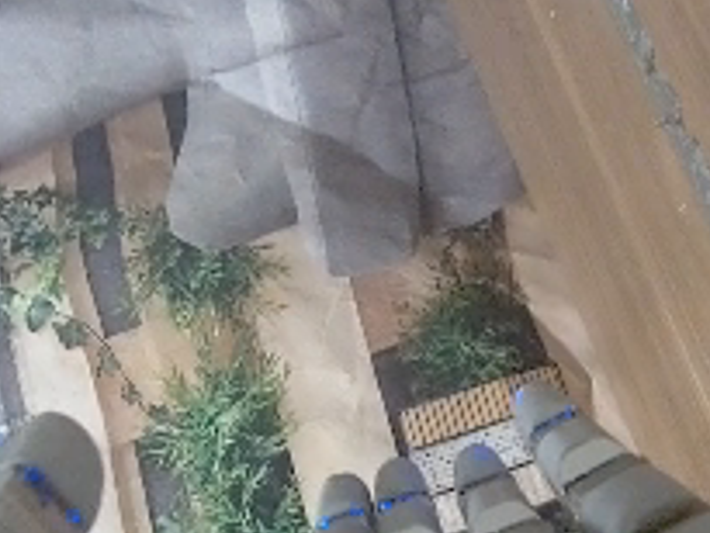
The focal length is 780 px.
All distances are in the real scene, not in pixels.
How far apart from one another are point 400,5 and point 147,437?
37.0 centimetres

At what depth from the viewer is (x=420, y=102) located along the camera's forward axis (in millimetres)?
639

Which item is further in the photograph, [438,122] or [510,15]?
[438,122]

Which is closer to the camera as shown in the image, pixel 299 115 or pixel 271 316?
pixel 271 316

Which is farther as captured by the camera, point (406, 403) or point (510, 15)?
point (406, 403)

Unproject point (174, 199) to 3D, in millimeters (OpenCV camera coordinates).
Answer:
(-136, -42, 621)

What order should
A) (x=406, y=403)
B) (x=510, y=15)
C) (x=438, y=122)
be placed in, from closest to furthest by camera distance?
(x=510, y=15), (x=406, y=403), (x=438, y=122)

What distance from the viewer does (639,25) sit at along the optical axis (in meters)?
0.32

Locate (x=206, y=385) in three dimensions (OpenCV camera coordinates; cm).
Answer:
(-10.6, 8.2, 56.2)

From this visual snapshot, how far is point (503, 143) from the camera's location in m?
0.61

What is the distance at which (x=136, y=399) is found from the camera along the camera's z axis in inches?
22.41

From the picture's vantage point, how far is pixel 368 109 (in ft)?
2.13

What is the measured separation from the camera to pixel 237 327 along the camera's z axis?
1.867ft

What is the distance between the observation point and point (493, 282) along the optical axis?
56.7 centimetres

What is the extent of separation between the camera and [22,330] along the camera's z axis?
0.59m

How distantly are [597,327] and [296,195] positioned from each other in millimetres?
242

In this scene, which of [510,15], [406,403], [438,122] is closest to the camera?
[510,15]

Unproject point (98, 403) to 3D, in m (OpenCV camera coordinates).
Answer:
(-0.187, 0.096, 0.573)

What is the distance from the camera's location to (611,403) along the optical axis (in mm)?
533

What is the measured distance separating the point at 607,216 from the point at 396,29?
29.1 cm

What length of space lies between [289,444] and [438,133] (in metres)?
0.25

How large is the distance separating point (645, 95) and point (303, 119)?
370 mm

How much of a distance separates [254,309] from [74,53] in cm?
28.2
